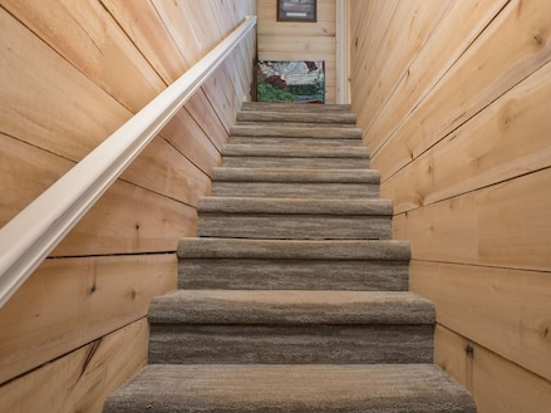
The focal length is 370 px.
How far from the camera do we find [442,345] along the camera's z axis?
1093mm

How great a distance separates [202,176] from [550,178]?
1498 mm

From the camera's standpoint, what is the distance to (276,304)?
118 centimetres

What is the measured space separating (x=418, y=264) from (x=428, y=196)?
259mm

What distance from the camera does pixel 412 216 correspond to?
4.71 feet

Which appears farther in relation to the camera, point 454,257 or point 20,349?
point 454,257

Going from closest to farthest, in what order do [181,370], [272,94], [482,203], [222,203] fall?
[482,203]
[181,370]
[222,203]
[272,94]

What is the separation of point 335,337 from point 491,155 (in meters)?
0.70

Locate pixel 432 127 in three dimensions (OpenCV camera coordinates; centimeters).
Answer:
(55, -28, 124)

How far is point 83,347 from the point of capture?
0.85m

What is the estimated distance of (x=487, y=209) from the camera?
2.88 ft

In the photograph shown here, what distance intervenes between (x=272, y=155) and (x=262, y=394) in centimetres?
163

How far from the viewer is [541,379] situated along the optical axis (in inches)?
26.2

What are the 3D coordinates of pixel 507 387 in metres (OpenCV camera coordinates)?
(0.50, 0.39, 0.77)

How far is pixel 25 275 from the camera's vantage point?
21.0 inches

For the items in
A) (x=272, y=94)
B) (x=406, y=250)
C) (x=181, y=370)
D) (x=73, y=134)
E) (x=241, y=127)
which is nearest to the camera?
(x=73, y=134)

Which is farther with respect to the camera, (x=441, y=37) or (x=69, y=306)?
(x=441, y=37)

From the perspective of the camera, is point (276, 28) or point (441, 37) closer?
point (441, 37)

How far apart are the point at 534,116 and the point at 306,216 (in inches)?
43.6

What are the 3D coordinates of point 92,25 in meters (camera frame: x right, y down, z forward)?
(-0.39, -0.39, 0.82)

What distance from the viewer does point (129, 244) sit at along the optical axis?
1.07 metres

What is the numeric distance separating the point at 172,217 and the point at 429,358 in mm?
1010

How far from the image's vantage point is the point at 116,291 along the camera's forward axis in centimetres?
99
